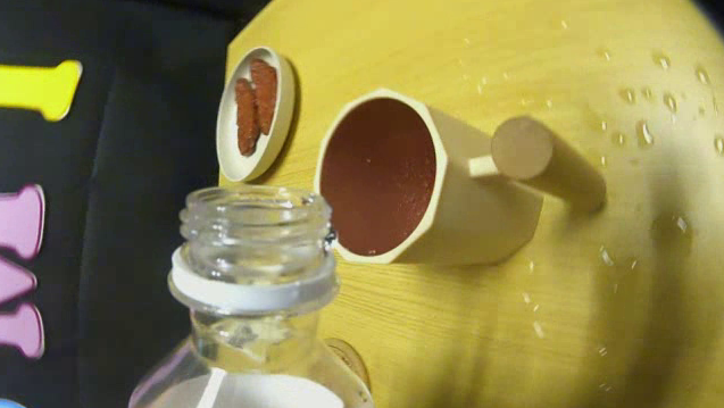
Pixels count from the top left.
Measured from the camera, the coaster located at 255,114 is 49.2 cm away.
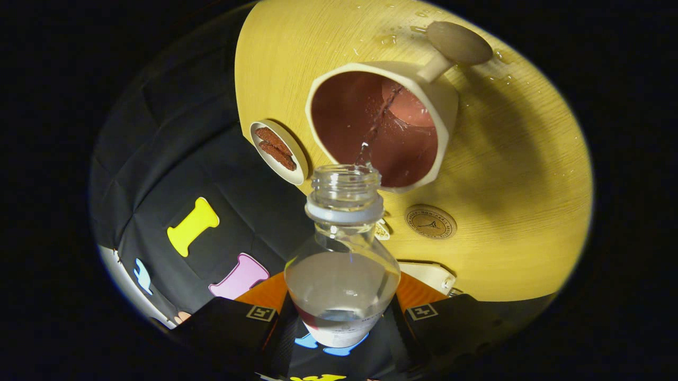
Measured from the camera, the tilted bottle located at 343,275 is 7.8 cm away.
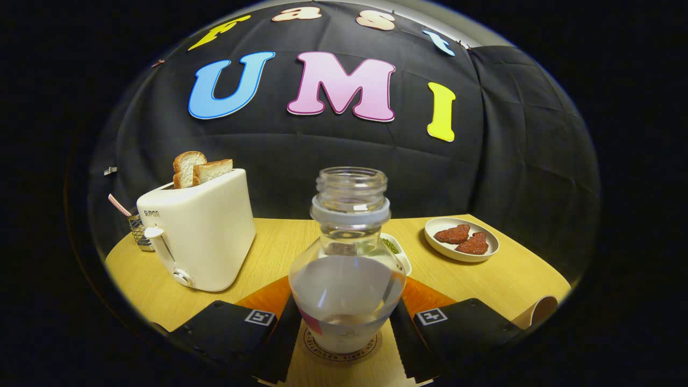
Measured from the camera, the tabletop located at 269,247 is 30.9 cm away.
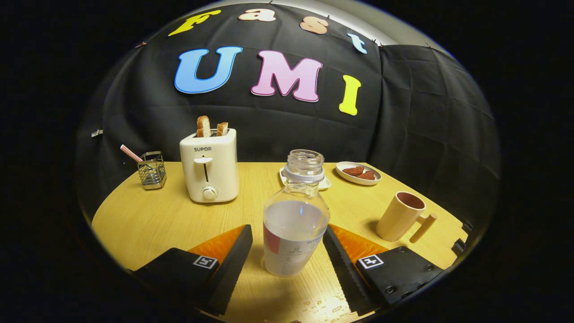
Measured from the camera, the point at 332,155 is 86.2 cm away.
